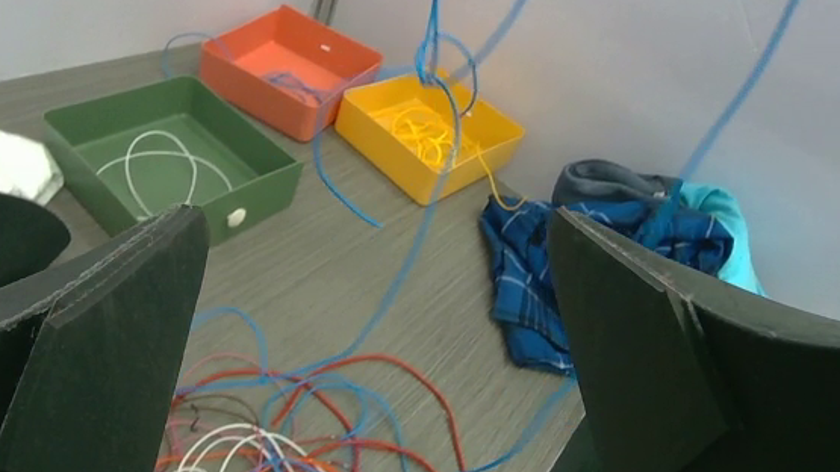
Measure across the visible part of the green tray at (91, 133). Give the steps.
True size ≈ 20.5 cm
Edge pixels: (72, 193), (272, 141)
Size in pixels = √((272 − 72)² + (193 − 141)²) = 207 px
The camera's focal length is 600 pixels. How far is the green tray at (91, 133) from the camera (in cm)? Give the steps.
Distance from the camera = focal length × true size / size in pixels = 600 × 20.5 / 207 = 59.4 cm
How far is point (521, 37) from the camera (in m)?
0.819
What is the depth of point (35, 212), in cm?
48.2
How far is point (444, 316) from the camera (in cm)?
61.3
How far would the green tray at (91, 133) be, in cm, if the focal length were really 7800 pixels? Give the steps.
Distance from the camera = focal length × true size / size in pixels = 7800 × 20.5 / 207 = 772.5 cm
